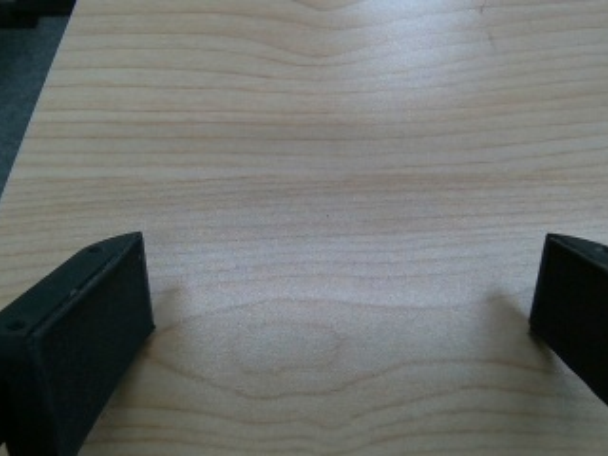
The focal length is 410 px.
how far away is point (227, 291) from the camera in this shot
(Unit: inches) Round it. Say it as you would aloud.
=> Four inches.
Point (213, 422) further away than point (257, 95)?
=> No.
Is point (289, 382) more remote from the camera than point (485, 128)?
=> No.
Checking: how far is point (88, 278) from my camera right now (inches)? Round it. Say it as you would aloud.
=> Three inches.
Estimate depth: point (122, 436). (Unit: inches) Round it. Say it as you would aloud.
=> Three inches.
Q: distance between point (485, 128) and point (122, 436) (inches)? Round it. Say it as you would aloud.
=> Five inches.
